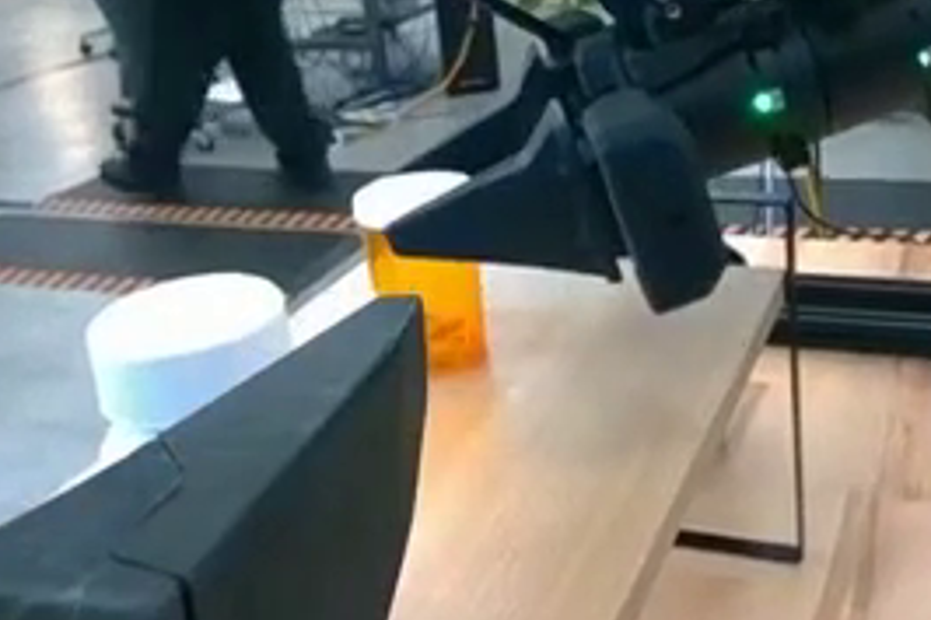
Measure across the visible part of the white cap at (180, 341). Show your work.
Actual size ≈ 4.3 cm
Opposite edges: (100, 389), (274, 285)
Size in the image = √((274 − 100)² + (389 − 285)²) = 203 px
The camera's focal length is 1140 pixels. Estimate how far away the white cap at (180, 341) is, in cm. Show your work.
Depth = focal length × actual size ÷ size in the image = 1140 × 4.3 ÷ 203 = 24.1 cm
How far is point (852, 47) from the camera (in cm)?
38.4
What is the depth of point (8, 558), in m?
0.060
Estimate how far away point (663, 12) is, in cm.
37.6
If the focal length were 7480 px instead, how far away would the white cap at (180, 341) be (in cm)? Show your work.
Depth = focal length × actual size ÷ size in the image = 7480 × 4.3 ÷ 203 = 158.4 cm
